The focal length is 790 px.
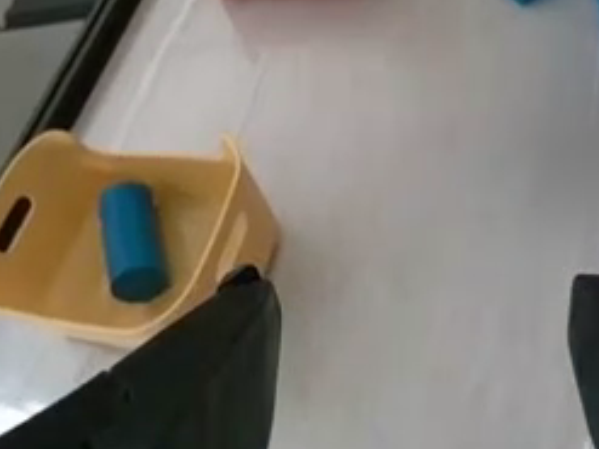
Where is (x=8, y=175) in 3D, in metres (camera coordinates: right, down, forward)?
(-0.155, -0.027, 0.432)

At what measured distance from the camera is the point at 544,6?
0.404 m

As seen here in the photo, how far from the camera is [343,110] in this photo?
432mm

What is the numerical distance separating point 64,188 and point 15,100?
181.4cm

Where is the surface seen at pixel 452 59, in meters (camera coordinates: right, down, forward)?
(0.083, -0.089, 0.414)

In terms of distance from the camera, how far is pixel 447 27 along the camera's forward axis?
1.403 feet

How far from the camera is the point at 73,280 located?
448 mm

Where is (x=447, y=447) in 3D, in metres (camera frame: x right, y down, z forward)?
(0.059, 0.088, 0.314)

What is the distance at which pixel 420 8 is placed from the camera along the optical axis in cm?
44.5

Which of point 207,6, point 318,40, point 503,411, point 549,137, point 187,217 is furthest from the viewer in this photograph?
point 207,6

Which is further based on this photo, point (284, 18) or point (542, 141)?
point (284, 18)

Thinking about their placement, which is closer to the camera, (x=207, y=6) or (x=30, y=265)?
(x=30, y=265)

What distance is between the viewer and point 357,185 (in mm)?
401

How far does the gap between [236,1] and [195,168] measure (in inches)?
6.66

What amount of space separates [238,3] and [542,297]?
0.996 ft

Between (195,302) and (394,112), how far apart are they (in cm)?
15.0

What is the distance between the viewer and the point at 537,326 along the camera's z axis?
321 millimetres

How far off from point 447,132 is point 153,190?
0.164 meters

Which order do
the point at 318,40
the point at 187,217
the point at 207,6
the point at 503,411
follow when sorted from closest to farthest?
the point at 503,411
the point at 187,217
the point at 318,40
the point at 207,6

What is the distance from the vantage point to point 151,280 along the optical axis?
0.402 m

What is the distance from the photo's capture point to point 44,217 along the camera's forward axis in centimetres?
44.6

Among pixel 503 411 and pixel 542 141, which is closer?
pixel 503 411

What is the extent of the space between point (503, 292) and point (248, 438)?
10.36 inches
